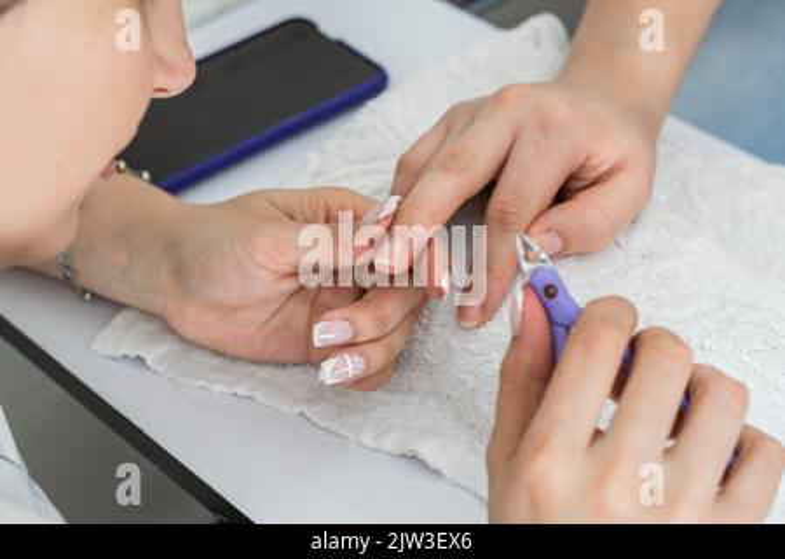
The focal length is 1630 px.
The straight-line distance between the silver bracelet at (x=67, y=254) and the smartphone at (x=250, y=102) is thirteen centimetres.
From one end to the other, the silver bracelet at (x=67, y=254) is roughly six centimetres.
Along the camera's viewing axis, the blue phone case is seventy-nine centimetres out.
